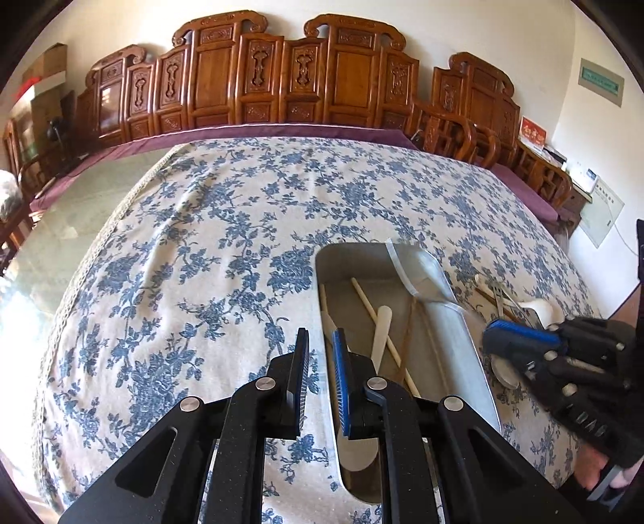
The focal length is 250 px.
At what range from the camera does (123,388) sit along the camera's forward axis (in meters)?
0.155

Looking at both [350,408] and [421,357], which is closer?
[350,408]

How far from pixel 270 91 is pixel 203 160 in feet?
2.704

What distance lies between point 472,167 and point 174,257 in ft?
2.706

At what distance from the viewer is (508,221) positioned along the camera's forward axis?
0.426m

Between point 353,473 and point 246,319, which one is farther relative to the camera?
point 246,319

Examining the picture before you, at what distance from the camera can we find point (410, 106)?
1025 millimetres

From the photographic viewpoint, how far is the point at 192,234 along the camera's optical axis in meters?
0.294

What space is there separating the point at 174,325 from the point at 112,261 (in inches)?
6.38

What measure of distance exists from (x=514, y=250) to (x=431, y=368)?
1.063 feet

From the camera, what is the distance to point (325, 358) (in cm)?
20.1

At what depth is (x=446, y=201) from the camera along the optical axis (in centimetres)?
42.7

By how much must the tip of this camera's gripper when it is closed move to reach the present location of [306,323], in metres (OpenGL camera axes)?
(-0.014, -0.011, -0.098)

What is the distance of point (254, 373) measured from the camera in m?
0.190

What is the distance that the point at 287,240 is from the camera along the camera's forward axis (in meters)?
0.302

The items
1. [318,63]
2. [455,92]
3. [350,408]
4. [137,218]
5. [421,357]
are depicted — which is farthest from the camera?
[455,92]

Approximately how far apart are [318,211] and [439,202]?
0.800 ft

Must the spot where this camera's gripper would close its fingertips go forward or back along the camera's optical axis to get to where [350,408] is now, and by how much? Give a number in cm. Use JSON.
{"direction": "back", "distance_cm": 6.0}

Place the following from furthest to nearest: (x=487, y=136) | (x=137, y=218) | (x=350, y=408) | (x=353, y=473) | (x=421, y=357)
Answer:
(x=487, y=136), (x=137, y=218), (x=421, y=357), (x=353, y=473), (x=350, y=408)

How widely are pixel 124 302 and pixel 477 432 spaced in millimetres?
313

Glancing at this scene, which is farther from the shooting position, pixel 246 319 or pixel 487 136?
pixel 487 136

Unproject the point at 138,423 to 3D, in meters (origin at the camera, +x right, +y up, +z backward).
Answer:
(-0.154, -0.125, -0.136)

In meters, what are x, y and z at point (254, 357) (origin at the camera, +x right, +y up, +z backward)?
(-0.058, -0.072, -0.200)

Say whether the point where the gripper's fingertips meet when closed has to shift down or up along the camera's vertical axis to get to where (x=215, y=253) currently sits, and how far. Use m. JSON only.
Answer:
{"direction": "up", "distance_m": 0.060}

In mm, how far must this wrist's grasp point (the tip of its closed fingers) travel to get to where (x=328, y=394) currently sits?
77

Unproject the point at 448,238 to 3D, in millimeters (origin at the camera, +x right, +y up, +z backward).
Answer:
(198, 56, -346)

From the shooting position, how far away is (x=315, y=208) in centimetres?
34.8
